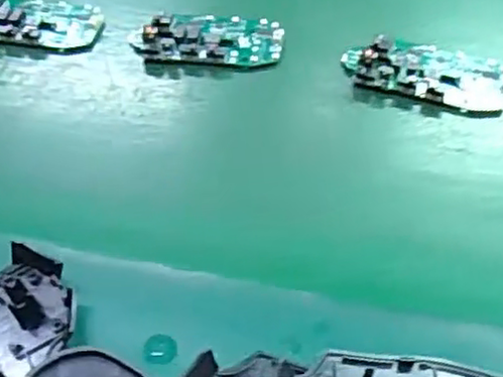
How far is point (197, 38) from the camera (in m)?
0.432
